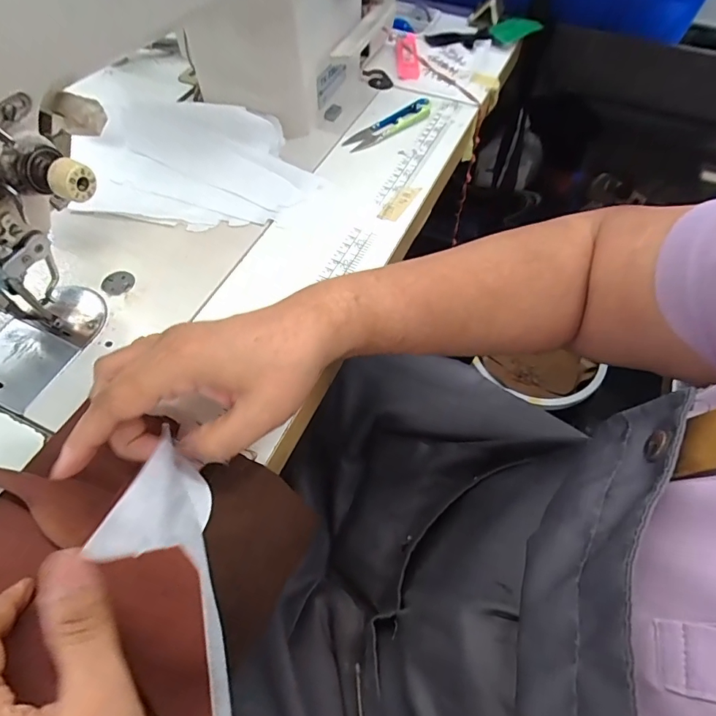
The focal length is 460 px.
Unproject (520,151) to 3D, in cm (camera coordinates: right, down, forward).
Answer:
(27.2, -34.6, 76.7)

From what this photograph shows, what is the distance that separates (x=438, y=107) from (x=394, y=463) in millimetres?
378

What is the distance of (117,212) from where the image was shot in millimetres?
391

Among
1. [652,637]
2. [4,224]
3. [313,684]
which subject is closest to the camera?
[652,637]

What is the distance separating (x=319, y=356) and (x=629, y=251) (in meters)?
0.202

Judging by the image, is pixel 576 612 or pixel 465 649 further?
pixel 465 649

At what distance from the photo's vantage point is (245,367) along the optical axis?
0.781 feet

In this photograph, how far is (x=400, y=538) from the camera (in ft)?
1.462

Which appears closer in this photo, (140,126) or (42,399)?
(42,399)

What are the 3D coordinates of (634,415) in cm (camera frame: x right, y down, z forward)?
(13.7, 2.8, 22.7)

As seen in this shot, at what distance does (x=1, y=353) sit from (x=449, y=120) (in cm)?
44.9

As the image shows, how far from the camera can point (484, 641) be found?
259 millimetres

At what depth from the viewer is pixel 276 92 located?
41.6 centimetres

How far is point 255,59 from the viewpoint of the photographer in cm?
39.1

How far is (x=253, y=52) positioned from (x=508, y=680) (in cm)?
48.3

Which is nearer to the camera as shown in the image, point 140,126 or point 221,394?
point 221,394

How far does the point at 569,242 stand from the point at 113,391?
0.284 metres

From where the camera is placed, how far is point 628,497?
0.641 ft

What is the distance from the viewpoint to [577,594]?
0.605 ft

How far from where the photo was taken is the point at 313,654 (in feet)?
1.232

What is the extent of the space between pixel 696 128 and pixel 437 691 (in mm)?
1176

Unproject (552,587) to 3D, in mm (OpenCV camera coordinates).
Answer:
(86, 101, 202)

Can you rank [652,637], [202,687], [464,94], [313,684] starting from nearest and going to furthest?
[652,637], [202,687], [313,684], [464,94]
